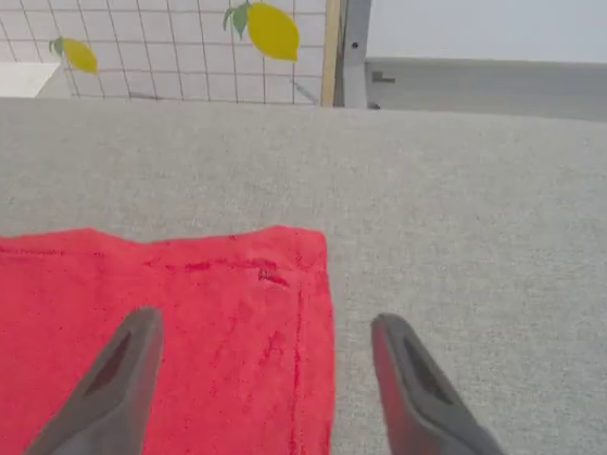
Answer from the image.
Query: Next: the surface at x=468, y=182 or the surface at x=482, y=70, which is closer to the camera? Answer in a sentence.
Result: I'd say the surface at x=468, y=182.
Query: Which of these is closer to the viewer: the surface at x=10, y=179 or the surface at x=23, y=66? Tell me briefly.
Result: The surface at x=10, y=179, I think.
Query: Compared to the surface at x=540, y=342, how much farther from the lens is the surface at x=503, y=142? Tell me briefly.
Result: Approximately 13.4 centimetres.
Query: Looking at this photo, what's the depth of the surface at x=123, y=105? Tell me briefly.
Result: Looks like 42.8 centimetres.
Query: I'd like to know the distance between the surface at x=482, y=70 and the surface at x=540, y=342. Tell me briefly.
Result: Roughly 93.1 centimetres.
